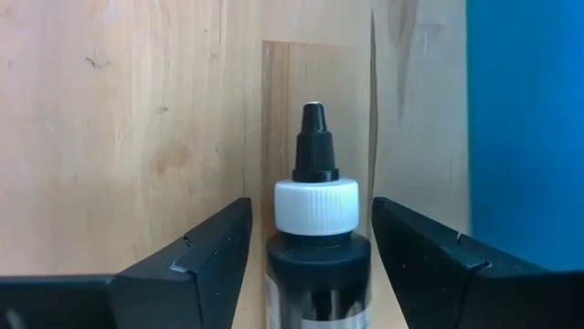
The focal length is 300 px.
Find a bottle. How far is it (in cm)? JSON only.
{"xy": [319, 254], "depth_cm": 8.8}
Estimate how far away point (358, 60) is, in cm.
11.4
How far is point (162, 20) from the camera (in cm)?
9.7
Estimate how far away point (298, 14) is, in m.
0.108
